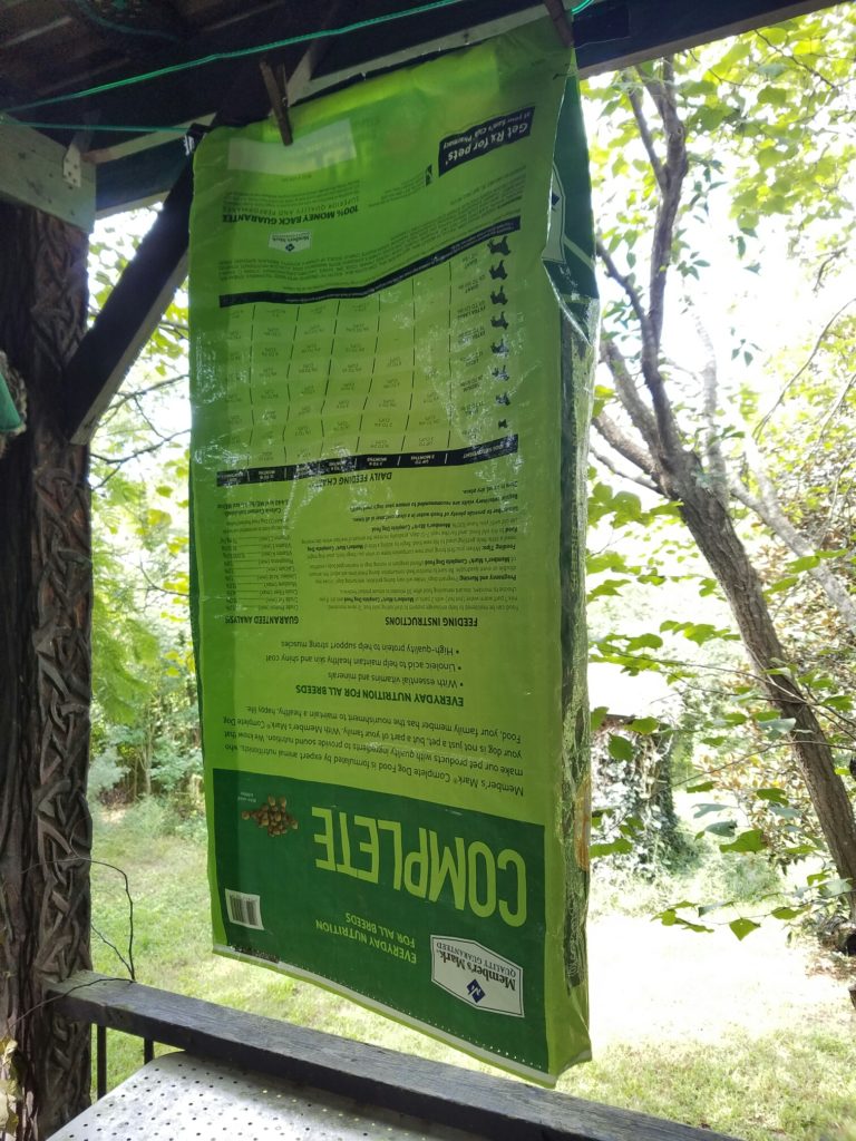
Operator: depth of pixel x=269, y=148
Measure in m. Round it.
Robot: Around 0.77 m
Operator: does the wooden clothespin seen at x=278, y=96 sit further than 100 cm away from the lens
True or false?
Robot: False
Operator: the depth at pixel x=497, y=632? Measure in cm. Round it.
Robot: Around 61 cm
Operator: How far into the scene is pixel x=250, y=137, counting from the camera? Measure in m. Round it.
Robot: Around 0.78 m
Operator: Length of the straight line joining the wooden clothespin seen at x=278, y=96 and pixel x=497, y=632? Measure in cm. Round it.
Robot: Around 53 cm
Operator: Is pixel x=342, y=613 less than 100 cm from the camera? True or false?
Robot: True
